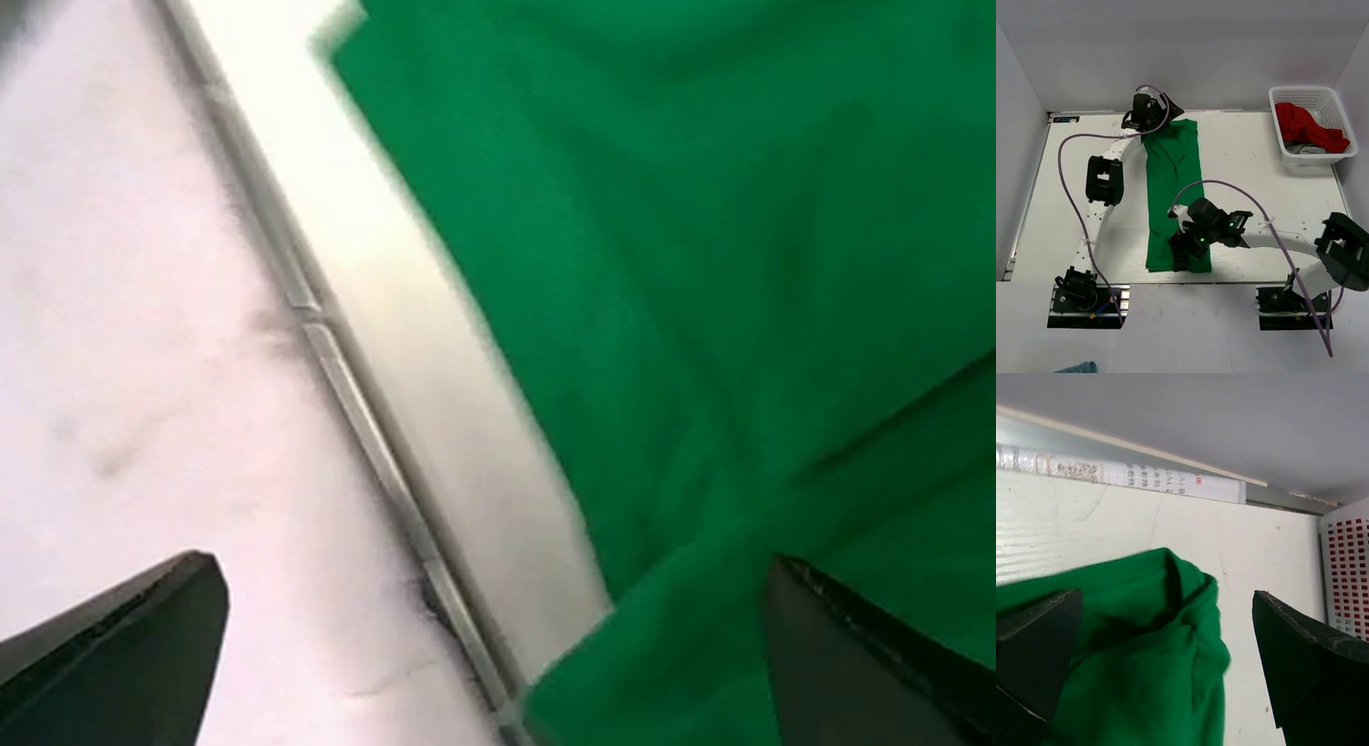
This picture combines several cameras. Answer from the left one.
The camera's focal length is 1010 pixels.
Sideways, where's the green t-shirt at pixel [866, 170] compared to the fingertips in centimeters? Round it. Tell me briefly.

Something like 5cm to the right.

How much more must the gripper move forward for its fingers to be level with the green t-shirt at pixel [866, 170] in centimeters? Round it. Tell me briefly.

The green t-shirt at pixel [866, 170]: 5cm.

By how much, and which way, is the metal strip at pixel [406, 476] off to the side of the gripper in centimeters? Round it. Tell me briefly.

About 2cm to the left, I think.

